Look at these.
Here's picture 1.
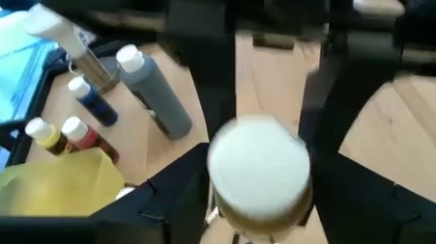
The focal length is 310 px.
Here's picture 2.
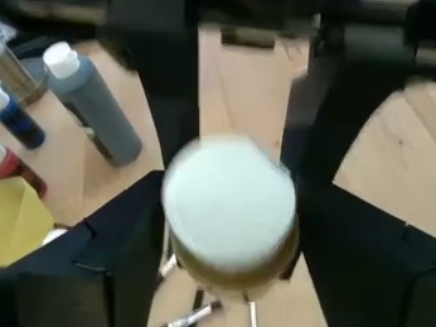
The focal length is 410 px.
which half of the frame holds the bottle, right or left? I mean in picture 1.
Left.
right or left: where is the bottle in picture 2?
Left.
